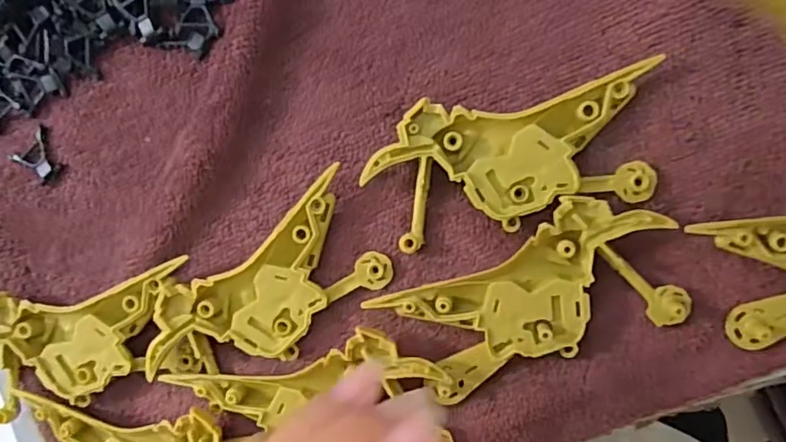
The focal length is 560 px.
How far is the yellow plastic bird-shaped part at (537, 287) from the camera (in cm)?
20.2
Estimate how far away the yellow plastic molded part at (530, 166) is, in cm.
20.3
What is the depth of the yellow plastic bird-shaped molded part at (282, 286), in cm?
21.7
